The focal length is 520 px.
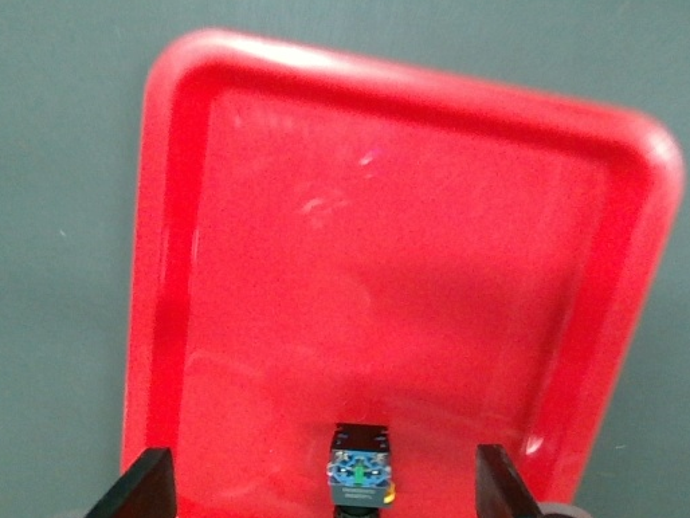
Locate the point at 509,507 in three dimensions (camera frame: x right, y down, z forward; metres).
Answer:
(0.037, 0.056, 0.113)

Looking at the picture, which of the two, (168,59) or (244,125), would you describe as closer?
(168,59)

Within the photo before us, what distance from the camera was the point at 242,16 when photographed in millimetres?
275

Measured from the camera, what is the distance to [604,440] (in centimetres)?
31.5

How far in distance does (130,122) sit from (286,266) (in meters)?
0.116

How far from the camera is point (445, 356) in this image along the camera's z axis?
30.8 cm

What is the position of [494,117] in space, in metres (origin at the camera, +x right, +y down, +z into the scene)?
(0.076, -0.071, 0.263)

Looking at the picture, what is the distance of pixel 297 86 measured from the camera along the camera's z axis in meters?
0.275

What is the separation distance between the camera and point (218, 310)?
313 millimetres

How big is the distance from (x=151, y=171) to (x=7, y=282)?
13.1 cm

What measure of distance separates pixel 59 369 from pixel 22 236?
87mm

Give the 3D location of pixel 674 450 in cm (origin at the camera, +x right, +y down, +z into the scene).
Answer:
(20.7, 12.0, 31.3)

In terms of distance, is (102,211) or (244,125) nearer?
(244,125)

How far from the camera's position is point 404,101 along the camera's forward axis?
267 mm

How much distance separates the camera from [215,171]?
0.293 metres

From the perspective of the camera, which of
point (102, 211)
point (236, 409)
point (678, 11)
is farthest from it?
point (236, 409)

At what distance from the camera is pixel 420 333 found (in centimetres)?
30.6

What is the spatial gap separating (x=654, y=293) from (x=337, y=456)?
20.5cm

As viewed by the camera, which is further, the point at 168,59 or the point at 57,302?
the point at 57,302

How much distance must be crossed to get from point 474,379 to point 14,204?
0.292m

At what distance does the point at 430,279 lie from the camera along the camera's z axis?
29.8 centimetres

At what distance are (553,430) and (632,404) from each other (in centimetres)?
5.6

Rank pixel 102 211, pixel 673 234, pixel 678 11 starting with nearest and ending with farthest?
1. pixel 678 11
2. pixel 673 234
3. pixel 102 211
